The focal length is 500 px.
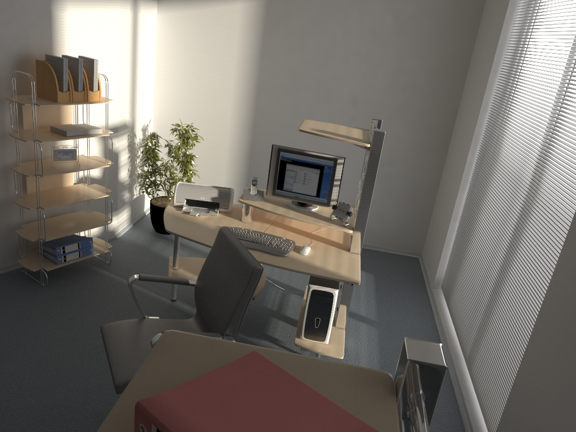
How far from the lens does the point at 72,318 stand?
11.4ft

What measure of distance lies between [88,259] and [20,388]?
1618 millimetres

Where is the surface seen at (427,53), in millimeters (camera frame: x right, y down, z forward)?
(1293, -1501, 4613)

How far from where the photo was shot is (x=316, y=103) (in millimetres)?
4901

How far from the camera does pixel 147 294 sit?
3895 millimetres

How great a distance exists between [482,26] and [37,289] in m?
4.25

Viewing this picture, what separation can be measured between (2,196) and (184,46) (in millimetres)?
2204

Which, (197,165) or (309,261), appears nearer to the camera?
(309,261)

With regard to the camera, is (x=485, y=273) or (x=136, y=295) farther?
(x=136, y=295)

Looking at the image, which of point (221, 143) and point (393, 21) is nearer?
point (393, 21)

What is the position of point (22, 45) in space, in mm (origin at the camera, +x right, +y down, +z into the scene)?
(-1877, -1204, 3531)

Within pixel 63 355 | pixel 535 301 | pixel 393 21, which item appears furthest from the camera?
pixel 393 21

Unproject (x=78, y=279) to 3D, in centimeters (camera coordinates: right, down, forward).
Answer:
(-167, 50, 397)

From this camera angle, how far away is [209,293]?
8.39 ft

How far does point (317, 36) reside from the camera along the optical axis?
4689 millimetres

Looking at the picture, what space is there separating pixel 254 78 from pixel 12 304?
2897mm

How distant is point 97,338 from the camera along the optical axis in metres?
3.31

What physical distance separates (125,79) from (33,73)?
0.86 metres

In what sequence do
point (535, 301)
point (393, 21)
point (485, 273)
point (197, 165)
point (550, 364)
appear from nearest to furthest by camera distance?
point (550, 364) → point (535, 301) → point (485, 273) → point (393, 21) → point (197, 165)

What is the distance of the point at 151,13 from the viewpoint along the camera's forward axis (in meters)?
4.70

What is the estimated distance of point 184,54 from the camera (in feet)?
16.1

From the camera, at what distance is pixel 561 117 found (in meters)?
2.89

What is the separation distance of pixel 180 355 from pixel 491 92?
3.66 m
